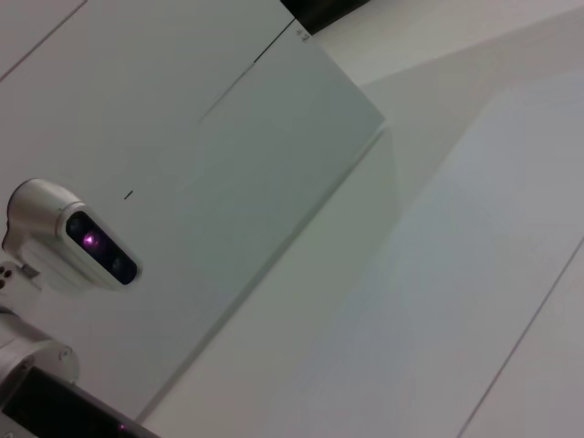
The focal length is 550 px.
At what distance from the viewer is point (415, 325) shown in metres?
0.669

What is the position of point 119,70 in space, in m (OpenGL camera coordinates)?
(-0.298, 0.251, -0.932)

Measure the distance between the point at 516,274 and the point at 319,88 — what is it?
24.27 inches

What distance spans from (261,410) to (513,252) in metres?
0.394

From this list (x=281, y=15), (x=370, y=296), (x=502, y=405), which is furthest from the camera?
(x=281, y=15)

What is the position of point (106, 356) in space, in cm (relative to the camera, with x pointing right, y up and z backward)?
(-32.6, -23.1, -94.6)

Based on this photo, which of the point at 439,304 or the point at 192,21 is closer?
the point at 439,304

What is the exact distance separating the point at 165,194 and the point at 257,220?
0.176m

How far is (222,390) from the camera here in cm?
86.5

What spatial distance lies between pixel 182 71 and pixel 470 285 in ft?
2.032

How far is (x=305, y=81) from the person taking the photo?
3.560ft

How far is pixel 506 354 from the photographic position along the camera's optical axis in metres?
0.557

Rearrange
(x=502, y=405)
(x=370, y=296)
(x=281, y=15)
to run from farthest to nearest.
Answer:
(x=281, y=15) → (x=370, y=296) → (x=502, y=405)

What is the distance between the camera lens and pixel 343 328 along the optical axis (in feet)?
2.494

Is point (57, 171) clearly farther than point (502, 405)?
Yes

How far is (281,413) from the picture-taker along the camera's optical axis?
0.732 metres

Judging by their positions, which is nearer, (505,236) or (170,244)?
(505,236)

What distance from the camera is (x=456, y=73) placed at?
1041 millimetres

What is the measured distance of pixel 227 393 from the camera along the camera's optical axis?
0.849m

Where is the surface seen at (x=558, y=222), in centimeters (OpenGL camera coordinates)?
(28.9, -0.2, -61.7)

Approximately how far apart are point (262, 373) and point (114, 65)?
55.8 cm

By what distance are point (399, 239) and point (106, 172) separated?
0.496 metres

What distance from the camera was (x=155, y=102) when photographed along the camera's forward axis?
95.6cm
